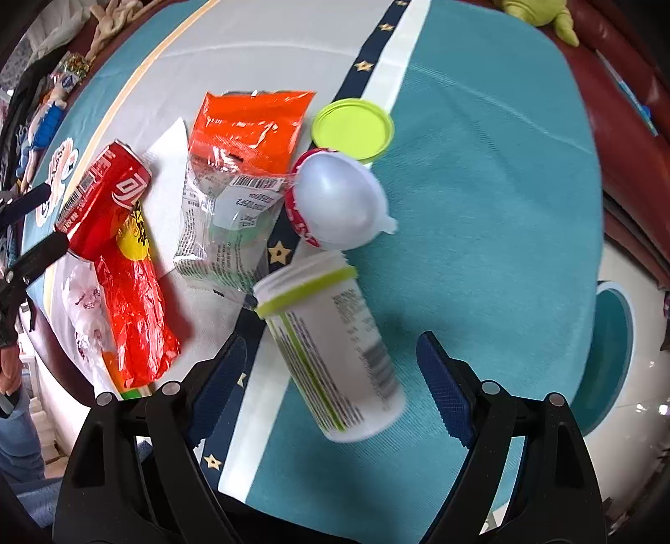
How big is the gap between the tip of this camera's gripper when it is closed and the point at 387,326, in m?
0.04

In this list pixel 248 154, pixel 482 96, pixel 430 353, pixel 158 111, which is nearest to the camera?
pixel 430 353

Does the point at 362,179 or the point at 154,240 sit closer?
the point at 362,179

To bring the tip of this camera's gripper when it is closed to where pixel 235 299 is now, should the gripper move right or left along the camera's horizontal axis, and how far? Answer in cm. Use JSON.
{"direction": "left", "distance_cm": 6.5}

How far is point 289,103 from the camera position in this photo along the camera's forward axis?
12.9 cm

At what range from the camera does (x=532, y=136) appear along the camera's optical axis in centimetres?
15.2

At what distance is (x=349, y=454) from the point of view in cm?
14.6

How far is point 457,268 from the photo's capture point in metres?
0.15

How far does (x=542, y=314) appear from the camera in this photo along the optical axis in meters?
0.14

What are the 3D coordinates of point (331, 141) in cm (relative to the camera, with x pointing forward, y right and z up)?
(16.5, 0.0, 9.0)

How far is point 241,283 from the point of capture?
0.490 ft

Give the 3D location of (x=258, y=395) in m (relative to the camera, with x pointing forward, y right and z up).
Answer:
(0.157, -0.049, -0.086)

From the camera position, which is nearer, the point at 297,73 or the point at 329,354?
the point at 329,354

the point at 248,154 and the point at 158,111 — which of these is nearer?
the point at 248,154

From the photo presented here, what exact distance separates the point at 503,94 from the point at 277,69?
0.711 feet

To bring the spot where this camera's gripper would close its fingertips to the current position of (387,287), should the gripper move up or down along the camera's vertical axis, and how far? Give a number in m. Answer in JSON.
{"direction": "up", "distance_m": 0.026}

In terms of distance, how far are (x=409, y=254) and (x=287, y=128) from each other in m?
0.11

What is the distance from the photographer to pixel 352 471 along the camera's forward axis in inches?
5.69

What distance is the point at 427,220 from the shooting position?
0.16 metres

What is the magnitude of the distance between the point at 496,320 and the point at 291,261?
0.14 metres

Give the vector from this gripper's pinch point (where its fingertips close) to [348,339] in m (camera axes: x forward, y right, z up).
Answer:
(-0.019, 0.007, 0.006)

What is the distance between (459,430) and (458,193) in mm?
148

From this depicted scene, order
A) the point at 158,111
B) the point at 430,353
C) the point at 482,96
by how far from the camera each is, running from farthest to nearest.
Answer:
the point at 158,111
the point at 482,96
the point at 430,353

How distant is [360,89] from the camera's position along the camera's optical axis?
17.3cm

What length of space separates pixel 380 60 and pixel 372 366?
0.806ft

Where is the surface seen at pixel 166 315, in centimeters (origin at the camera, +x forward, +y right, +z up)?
(16.9, -12.8, -3.5)

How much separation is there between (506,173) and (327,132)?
0.456 feet
